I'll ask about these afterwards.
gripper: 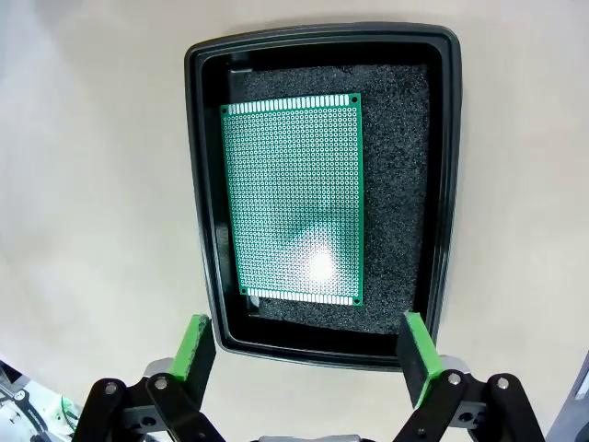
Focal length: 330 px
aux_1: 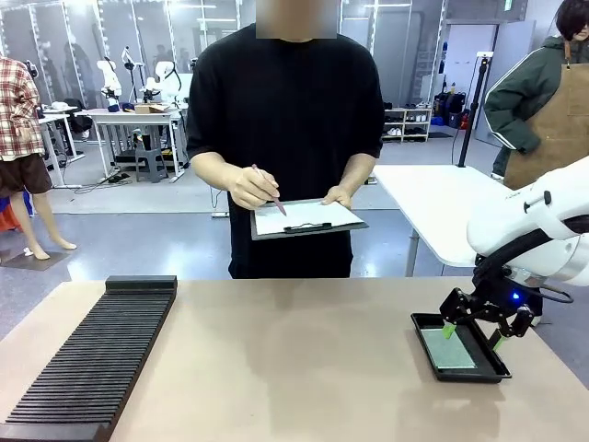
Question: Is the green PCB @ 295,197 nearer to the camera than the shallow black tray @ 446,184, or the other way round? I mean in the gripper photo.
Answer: I'd say the shallow black tray.

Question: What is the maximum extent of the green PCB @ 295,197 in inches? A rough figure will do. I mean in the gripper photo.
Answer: About 5 inches.

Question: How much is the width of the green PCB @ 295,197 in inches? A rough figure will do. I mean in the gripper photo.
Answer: Roughly 3 inches.

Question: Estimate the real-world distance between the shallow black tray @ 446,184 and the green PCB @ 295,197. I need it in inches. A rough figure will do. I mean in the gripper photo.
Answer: Looks like 3 inches.

